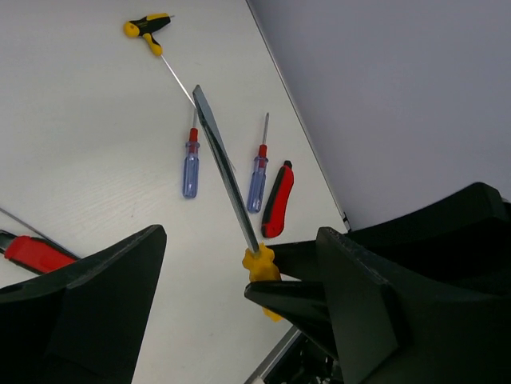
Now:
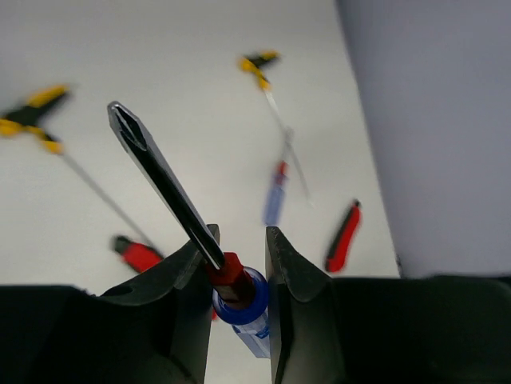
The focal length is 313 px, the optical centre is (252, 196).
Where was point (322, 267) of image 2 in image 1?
[259, 233]
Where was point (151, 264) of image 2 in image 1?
[42, 256]
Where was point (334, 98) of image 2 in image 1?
[245, 59]
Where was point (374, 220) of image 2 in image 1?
[311, 179]
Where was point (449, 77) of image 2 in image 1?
[352, 19]
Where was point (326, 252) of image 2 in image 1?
[260, 217]
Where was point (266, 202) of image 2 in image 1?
[181, 173]
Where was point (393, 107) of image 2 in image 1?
[308, 62]
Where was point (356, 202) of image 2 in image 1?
[289, 164]
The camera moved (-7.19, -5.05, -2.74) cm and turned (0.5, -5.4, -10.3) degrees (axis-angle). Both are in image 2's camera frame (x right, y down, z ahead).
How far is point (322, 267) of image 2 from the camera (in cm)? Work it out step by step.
Match in image 1: (259, 233)
Lens distortion: small
With the camera's turn undone = (259, 233) rotated by (-0.5, 5.4, 10.3) degrees = (281, 239)
Disparity in x = 281 - 322 = -41 px
Pixels from centre = 281 - 252 = 29 px
Depth = (focal length × move right - pixels from centre × move ahead) / disparity = (313 × (-7.19) - 29 × (-2.74)) / (-41) = (-2250.47 - (-79.46)) / (-41) = -2171.01 / (-41) = 53.0 cm
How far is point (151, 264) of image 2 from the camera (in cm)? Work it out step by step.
Match in image 1: (42, 256)
Lens distortion: small
With the camera's turn undone = (42, 256) rotated by (-0.5, 5.4, 10.3) degrees = (75, 221)
Disparity in x = 75 - 151 = -76 px
Pixels from centre = 75 - 252 = -177 px
Depth = (focal length × move right - pixels from centre × move ahead) / disparity = (313 × (-7.19) - (-177) × (-2.74)) / (-76) = (-2250.47 - 484.98) / (-76) = -2735.45 / (-76) = 36.0 cm
